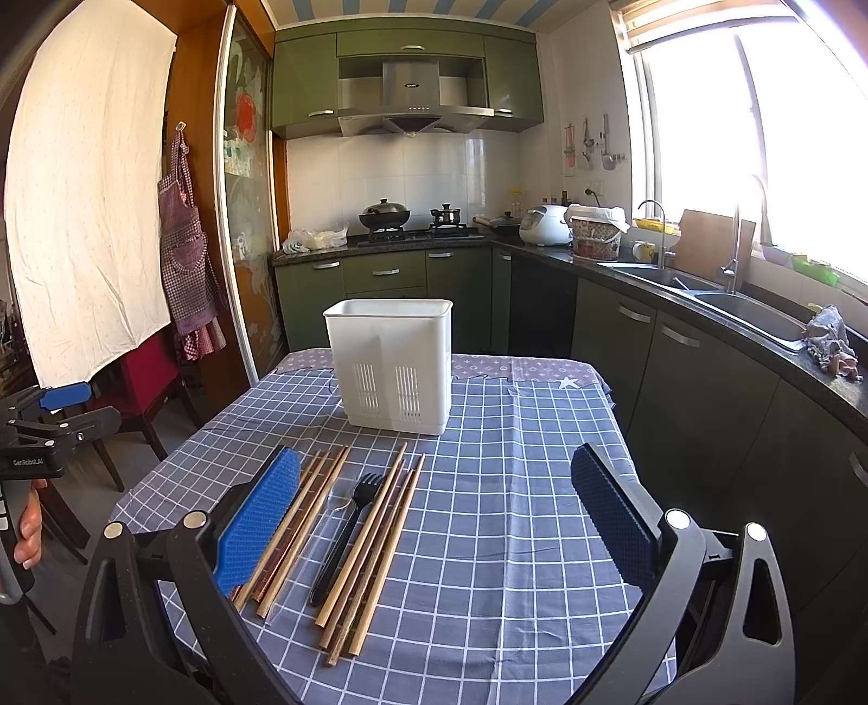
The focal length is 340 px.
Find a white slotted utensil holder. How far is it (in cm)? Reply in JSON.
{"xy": [393, 365], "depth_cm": 37.5}
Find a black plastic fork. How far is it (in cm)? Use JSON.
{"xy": [348, 528], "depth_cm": 28.1}
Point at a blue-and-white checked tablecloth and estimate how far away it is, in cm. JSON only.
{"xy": [516, 487], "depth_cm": 32.2}
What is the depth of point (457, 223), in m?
2.04
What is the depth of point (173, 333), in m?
1.17
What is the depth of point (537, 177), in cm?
201.5
